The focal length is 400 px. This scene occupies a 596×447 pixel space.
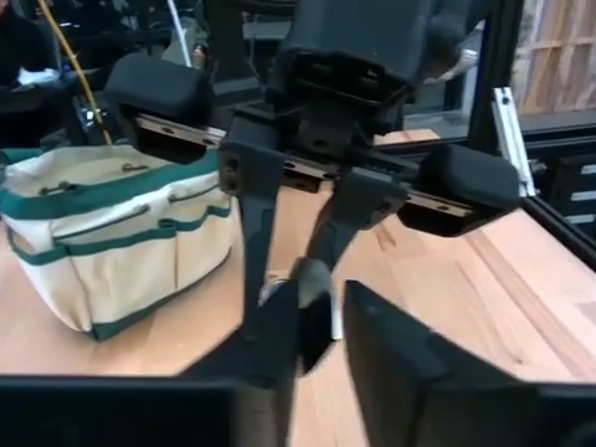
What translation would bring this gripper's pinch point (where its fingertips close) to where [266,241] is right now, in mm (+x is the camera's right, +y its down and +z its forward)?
(-20, -12, 68)

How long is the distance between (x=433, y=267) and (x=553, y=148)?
1.166 ft

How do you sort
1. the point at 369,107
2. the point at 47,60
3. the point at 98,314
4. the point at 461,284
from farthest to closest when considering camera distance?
1. the point at 47,60
2. the point at 461,284
3. the point at 98,314
4. the point at 369,107

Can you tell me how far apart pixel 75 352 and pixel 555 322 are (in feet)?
1.371

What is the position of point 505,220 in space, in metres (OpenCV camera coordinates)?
(0.247, -0.004, 0.487)

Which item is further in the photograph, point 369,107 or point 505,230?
point 505,230

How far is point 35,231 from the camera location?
0.301 metres

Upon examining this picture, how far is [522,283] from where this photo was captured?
1.273 feet

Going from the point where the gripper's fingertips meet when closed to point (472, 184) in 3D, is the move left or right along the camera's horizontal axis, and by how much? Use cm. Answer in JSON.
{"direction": "right", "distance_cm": 7.3}

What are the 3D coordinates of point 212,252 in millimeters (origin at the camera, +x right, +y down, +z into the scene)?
(-86, 29, 404)

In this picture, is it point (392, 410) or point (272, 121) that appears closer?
point (392, 410)

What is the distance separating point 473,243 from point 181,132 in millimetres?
365

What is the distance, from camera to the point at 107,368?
0.331m

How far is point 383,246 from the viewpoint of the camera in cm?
45.8

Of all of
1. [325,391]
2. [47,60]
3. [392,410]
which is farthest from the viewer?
[47,60]

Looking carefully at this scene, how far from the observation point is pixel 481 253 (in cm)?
43.2

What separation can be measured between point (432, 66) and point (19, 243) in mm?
326

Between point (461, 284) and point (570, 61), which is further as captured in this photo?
point (570, 61)

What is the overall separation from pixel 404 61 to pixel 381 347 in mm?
108

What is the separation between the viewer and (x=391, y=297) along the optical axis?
1.258ft

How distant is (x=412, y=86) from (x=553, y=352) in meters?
0.276

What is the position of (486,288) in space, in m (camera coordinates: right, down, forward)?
(0.178, 0.062, 0.386)

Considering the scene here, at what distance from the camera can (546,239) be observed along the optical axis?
17.67 inches

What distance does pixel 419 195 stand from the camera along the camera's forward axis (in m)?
0.193

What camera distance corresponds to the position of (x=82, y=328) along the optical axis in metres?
0.354

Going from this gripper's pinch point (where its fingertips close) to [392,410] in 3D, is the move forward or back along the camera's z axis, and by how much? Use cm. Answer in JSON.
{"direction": "back", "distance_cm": 4.0}

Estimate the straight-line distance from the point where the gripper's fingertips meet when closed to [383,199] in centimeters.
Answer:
8.5
